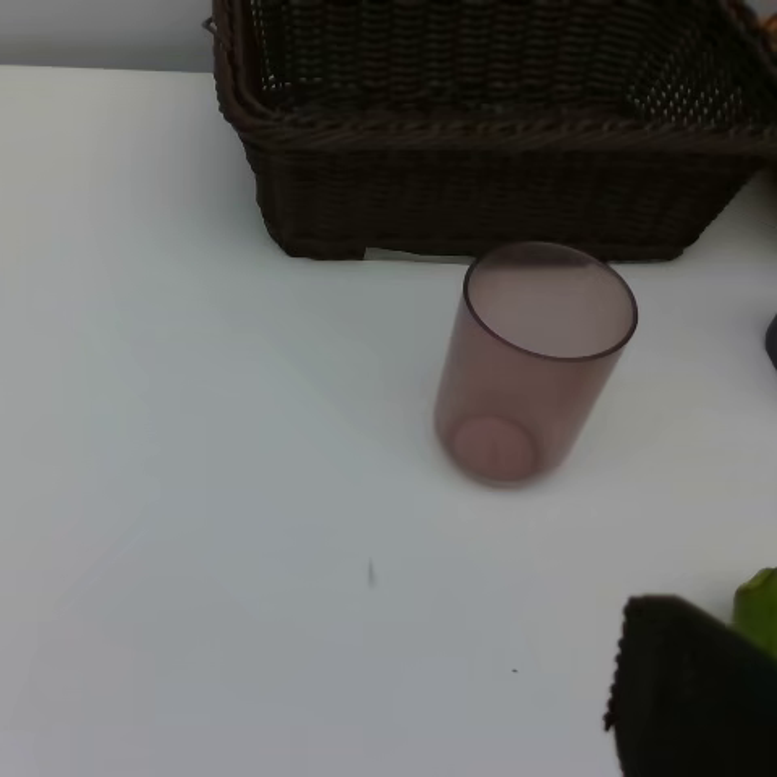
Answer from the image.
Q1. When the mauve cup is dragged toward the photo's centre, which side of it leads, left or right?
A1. Left

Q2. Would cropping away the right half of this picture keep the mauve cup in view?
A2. No

